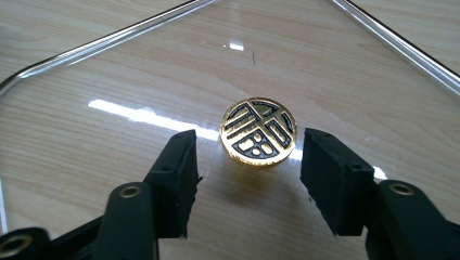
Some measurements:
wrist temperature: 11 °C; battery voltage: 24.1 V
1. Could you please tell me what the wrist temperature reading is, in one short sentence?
The wrist temperature is 11 °C.
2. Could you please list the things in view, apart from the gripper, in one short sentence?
There is a round gold and black knob and some shiny silver metal bars on a light wood-grain surface.
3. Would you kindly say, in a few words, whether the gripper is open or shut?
It is open.
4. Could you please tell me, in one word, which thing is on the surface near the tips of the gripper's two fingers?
Knob
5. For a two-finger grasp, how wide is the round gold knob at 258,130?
3.2 cm
